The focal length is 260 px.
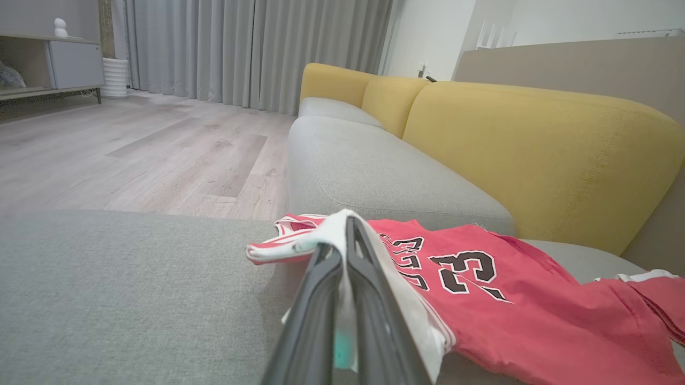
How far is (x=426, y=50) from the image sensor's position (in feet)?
6.858

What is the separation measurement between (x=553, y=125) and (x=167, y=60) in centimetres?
376.8

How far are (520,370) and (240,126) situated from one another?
2542 mm

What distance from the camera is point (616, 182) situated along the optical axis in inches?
22.55

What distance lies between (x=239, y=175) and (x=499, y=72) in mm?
1449

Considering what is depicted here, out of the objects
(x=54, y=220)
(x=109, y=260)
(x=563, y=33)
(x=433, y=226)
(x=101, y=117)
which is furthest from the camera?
(x=101, y=117)

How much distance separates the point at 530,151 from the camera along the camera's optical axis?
2.384 ft

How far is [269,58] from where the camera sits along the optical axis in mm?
3130

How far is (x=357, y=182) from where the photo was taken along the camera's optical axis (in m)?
0.621

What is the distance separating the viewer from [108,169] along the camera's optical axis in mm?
1163

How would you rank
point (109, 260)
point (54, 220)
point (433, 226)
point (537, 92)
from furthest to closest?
point (537, 92), point (433, 226), point (54, 220), point (109, 260)

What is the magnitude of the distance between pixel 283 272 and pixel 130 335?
129mm

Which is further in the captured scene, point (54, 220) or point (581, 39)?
point (581, 39)

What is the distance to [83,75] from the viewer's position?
74.36 inches

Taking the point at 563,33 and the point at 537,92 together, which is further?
the point at 563,33

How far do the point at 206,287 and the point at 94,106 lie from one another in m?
2.787

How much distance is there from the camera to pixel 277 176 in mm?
1481

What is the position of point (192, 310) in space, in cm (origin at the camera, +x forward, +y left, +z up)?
(20.8, 12.1, -8.7)

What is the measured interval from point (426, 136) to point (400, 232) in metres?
1.083

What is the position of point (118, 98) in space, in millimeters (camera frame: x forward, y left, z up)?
(2435, 2163, 1015)

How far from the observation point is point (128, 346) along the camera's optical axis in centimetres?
17.2

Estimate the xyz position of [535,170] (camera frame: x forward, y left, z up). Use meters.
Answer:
(0.702, -0.530, 0.090)

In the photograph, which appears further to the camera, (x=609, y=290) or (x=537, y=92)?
(x=537, y=92)
